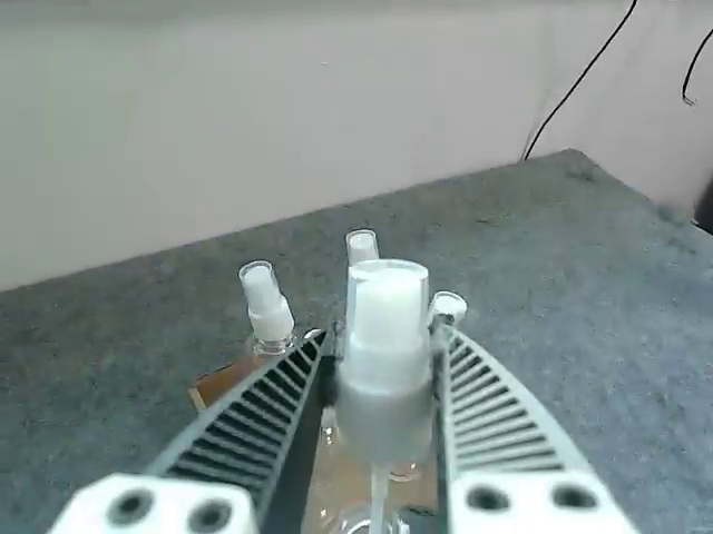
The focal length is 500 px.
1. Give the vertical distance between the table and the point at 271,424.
9.3 inches
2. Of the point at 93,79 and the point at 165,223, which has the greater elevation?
the point at 93,79
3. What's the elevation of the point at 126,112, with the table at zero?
5.4 inches
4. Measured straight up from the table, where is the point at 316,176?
1.7 inches
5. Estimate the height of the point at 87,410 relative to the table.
0.0 inches
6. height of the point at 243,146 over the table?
3.6 inches
